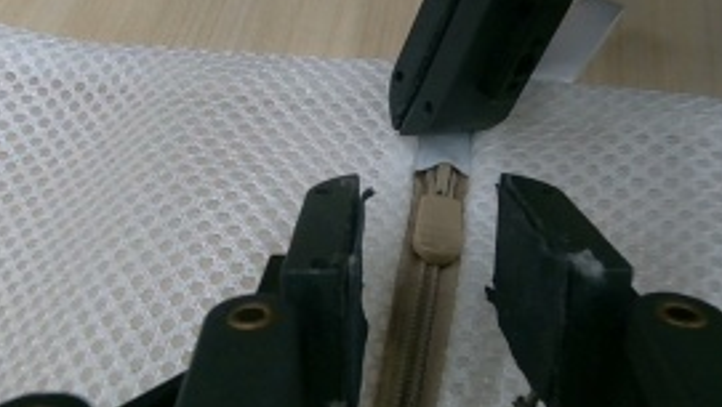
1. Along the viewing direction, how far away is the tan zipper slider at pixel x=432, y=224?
12.1 centimeters
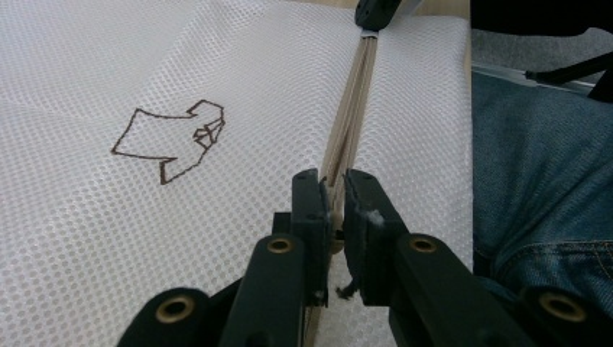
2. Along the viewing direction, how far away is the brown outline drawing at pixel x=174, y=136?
18.5 centimeters
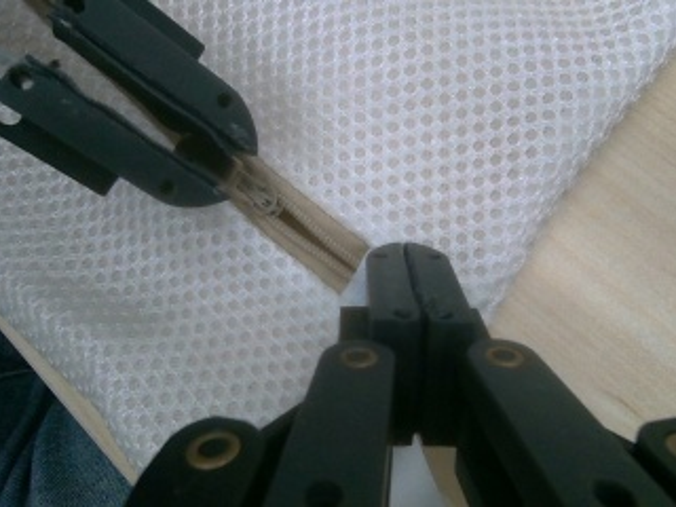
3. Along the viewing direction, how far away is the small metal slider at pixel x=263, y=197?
11.7 centimeters
